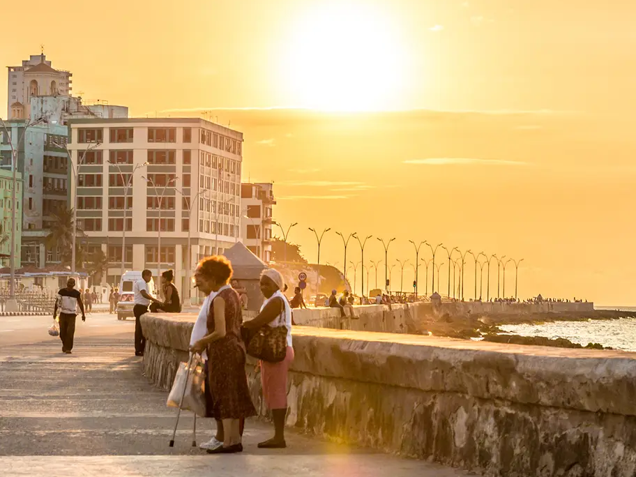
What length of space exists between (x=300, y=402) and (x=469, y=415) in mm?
4005

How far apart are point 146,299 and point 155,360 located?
715 centimetres

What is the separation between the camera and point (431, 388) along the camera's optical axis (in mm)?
11440

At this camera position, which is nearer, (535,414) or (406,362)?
(535,414)

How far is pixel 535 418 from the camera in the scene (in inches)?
391

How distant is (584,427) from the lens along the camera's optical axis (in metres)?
9.36

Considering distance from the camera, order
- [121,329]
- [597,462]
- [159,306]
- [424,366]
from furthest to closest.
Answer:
[121,329] → [159,306] → [424,366] → [597,462]

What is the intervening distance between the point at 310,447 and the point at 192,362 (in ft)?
4.07

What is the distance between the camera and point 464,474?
418 inches

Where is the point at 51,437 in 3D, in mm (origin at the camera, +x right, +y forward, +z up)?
(-2469, 14033, -1844)

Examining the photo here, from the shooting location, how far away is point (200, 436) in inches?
553

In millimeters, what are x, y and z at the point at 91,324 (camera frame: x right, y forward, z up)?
(-9644, 64660, -3675)

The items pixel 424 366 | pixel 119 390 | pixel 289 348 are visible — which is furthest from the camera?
pixel 119 390

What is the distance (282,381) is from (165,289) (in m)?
19.0

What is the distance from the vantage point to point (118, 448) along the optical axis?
13.0 meters

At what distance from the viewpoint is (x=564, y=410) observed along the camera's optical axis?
9.56 m

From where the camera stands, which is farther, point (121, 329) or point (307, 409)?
point (121, 329)

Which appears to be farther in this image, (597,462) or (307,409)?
(307,409)

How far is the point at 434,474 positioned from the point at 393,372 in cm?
161

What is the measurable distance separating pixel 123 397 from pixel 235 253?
19078 mm

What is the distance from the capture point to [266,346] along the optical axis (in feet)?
43.8

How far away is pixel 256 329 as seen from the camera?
43.5 ft

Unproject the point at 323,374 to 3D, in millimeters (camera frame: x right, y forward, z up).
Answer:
(55, 13919, -1249)
